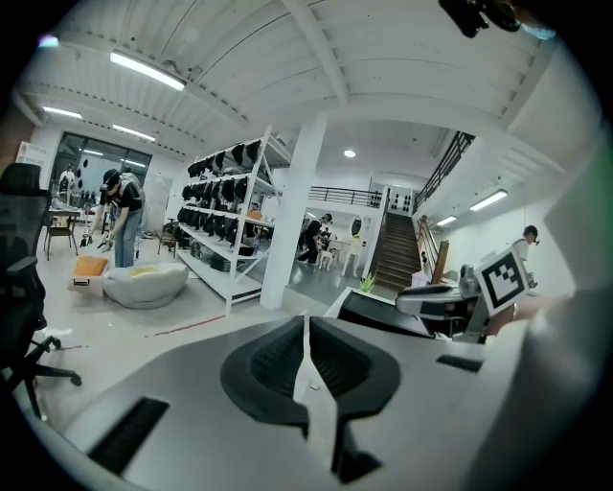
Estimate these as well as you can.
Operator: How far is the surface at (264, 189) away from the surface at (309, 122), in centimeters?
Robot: Best guess: 110.4 cm.
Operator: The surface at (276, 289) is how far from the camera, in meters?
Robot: Roughly 1.751 m.
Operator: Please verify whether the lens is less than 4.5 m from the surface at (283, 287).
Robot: yes
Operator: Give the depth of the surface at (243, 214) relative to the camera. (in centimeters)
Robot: It's 131.5 cm away.
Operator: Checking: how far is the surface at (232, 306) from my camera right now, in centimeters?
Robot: About 155.0 cm from the camera.
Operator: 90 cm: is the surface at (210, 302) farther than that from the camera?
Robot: yes
